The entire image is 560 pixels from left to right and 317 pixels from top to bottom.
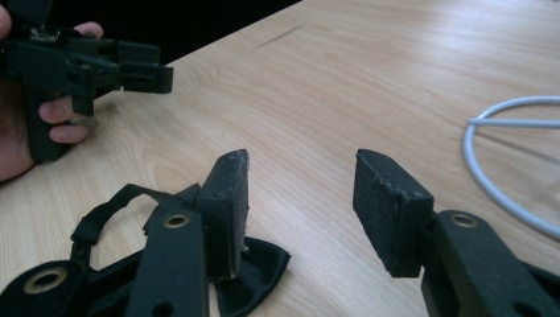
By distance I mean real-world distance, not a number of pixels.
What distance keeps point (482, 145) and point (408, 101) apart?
7.2 centimetres

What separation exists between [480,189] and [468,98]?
99 millimetres

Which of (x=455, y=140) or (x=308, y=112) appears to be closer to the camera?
(x=455, y=140)

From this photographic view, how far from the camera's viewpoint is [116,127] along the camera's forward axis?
296mm

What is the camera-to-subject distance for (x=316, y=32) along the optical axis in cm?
38.0

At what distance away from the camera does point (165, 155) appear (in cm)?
25.2

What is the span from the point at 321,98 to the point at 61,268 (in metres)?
0.248

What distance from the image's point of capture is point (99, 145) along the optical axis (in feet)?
0.913

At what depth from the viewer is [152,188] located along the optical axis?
0.742 feet

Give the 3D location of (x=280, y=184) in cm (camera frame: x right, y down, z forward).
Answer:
(0.1, 1.9, 21.0)

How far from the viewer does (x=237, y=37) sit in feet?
1.342

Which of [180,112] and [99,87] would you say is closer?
[99,87]

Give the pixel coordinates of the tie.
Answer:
(258, 263)

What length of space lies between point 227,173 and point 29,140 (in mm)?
276

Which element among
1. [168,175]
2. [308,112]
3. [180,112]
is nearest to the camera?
[168,175]

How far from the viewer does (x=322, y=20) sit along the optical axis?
40.4 centimetres

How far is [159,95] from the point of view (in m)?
0.329

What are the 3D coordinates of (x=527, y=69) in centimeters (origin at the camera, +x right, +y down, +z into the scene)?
(22.5, -8.1, 25.9)
